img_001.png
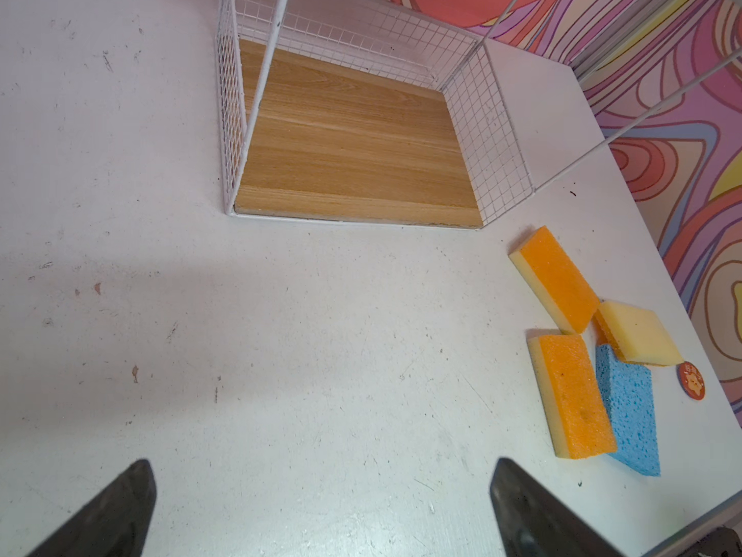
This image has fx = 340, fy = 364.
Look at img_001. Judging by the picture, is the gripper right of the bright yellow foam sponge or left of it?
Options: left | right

left

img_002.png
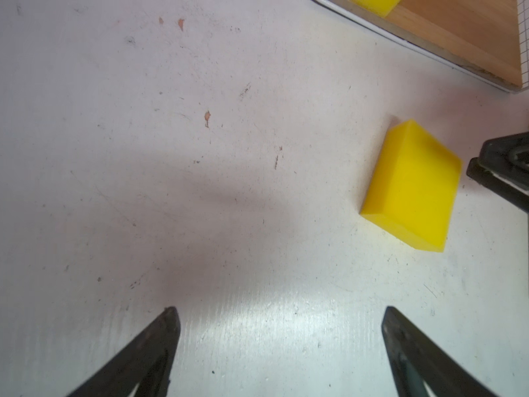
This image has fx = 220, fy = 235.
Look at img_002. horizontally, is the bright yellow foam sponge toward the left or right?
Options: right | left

right

